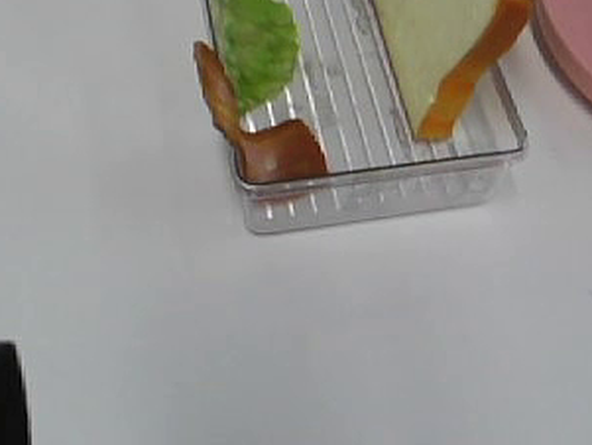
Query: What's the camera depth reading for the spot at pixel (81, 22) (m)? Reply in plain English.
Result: Maybe 0.515 m.
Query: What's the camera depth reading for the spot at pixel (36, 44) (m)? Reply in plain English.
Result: Maybe 0.506 m.
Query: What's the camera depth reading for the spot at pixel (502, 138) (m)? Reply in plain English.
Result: Maybe 0.443 m.
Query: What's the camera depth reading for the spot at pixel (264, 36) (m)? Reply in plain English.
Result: Maybe 0.508 m.
